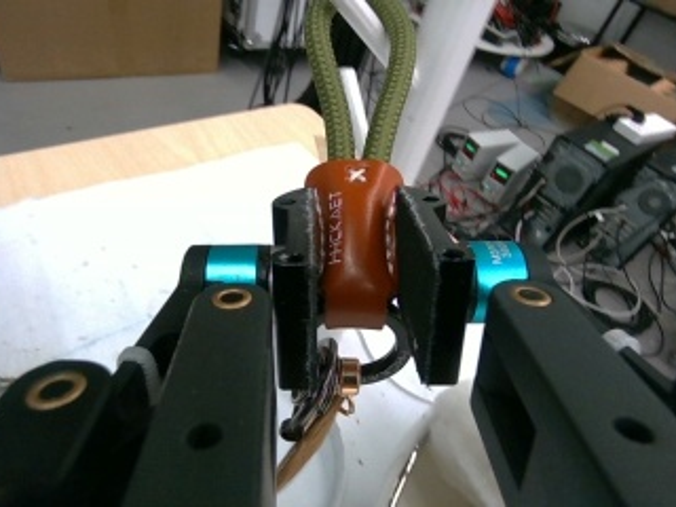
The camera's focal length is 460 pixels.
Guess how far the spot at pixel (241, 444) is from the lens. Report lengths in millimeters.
46 mm
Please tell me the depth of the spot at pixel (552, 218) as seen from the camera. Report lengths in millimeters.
1416 mm
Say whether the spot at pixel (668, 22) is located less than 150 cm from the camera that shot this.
no
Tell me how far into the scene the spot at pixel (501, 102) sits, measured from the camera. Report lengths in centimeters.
228.8 cm
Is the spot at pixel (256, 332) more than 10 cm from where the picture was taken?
no
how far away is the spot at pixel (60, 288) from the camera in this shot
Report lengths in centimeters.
28.1 cm
